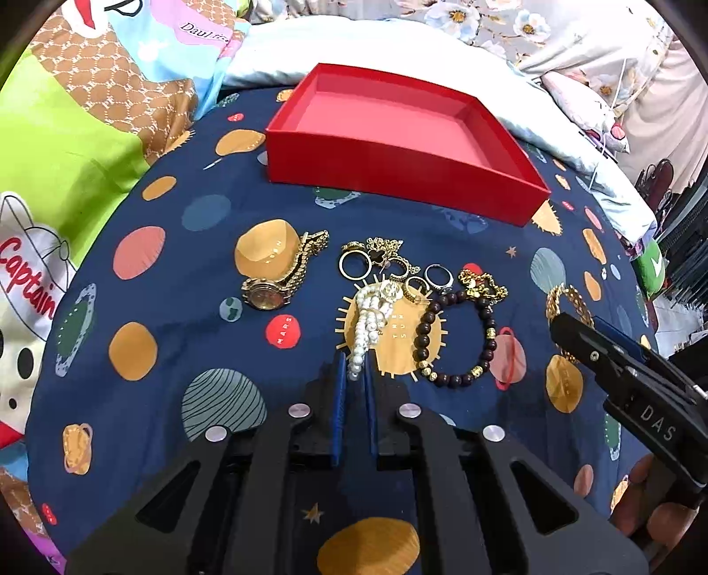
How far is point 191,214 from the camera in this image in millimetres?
177

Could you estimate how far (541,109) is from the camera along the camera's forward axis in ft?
1.706

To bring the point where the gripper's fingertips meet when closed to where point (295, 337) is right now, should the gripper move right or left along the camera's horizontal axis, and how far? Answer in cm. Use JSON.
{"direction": "left", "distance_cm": 3.2}

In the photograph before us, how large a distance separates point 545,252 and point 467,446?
0.702 ft

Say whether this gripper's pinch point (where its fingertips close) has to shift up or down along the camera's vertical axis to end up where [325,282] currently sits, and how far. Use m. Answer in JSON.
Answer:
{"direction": "up", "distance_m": 0.038}

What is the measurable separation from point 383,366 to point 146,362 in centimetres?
13.9

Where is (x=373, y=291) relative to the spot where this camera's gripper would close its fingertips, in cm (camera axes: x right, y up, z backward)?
(1.2, 3.2, -3.2)

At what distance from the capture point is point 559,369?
0.158 m

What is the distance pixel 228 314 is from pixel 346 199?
0.119 m

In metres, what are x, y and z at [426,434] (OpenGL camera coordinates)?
(0.020, -0.041, -0.066)

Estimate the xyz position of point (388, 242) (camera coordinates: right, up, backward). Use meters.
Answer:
(0.024, 0.031, -0.188)

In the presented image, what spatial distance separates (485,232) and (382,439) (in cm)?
19.4

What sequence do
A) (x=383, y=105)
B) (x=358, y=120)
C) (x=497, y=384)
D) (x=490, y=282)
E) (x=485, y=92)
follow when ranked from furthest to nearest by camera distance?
(x=485, y=92), (x=383, y=105), (x=358, y=120), (x=490, y=282), (x=497, y=384)

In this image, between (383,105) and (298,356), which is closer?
(298,356)

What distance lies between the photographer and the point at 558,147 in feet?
1.177

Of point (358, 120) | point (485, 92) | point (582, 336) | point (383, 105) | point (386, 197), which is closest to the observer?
point (582, 336)

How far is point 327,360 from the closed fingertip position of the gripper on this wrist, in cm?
1.9

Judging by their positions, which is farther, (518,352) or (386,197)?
(386,197)

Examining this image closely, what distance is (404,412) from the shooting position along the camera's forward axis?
76mm

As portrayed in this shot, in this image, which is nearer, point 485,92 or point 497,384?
point 497,384

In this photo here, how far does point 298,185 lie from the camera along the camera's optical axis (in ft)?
0.666

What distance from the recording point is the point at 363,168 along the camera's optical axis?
0.188 meters

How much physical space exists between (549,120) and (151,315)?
0.823m

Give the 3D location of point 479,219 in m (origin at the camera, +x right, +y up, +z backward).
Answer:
(0.106, 0.058, -0.210)

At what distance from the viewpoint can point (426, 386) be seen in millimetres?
142

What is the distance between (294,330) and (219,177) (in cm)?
15.6

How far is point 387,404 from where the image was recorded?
0.276 feet
